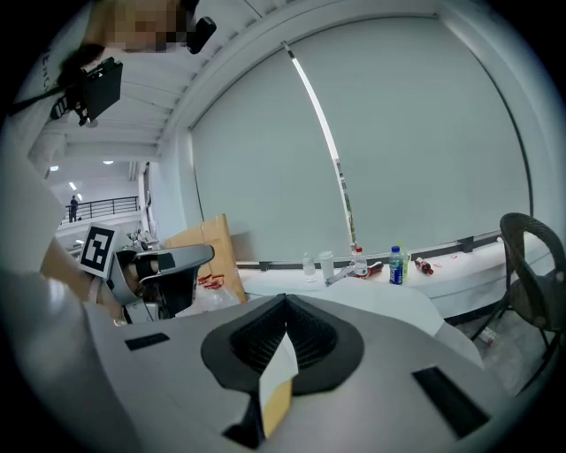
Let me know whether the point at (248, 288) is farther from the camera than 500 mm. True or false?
true
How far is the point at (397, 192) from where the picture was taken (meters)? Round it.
0.66 m
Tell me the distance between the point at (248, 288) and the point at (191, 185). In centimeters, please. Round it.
164 cm
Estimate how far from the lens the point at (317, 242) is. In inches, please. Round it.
38 in
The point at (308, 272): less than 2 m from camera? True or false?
true
